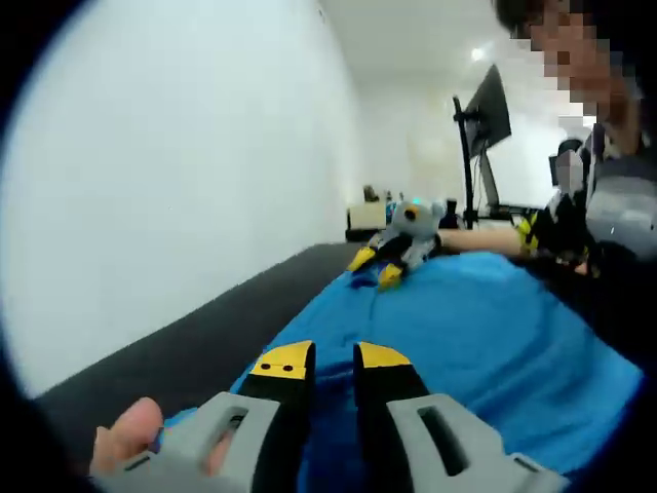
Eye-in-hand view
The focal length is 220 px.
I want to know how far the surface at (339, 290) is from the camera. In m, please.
approx. 0.278 meters
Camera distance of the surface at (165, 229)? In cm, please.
approx. 22.1 centimeters
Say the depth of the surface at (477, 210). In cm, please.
approx. 85.8 centimeters
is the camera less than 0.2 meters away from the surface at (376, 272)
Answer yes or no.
no
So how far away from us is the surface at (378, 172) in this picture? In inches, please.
approx. 89.1 inches
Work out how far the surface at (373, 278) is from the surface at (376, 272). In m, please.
approx. 0.021 meters
